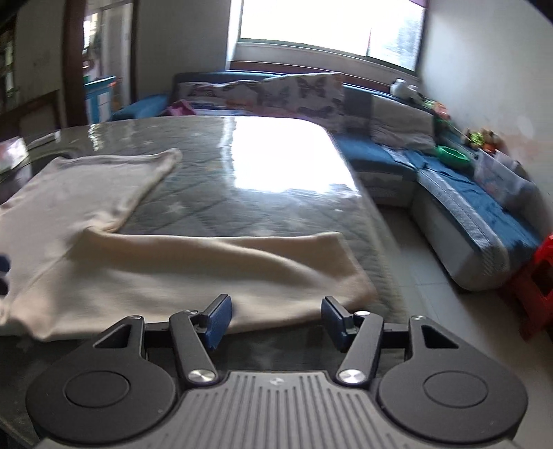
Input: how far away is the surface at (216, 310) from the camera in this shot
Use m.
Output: 0.115 m.
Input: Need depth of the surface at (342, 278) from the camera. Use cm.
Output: 19.2 cm.
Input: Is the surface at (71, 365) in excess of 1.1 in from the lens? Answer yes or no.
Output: Yes.
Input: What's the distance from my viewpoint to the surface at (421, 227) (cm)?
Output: 144.0 cm.
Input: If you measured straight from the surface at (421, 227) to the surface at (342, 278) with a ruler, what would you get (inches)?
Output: 59.8 in.
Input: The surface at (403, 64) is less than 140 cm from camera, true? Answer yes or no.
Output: No.
